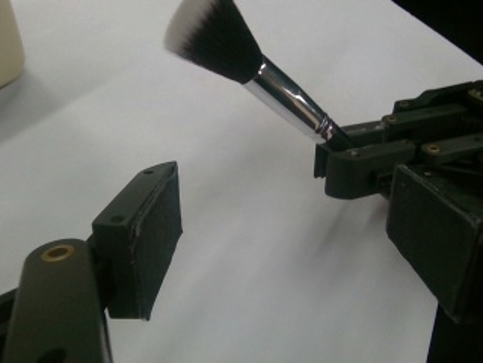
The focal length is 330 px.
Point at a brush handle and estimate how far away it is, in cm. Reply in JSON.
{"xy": [270, 86], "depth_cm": 12.0}
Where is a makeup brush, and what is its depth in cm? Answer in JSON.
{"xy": [209, 35], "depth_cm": 10.1}
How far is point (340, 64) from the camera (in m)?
0.32
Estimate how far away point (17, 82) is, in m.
0.20
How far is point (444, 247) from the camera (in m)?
0.08
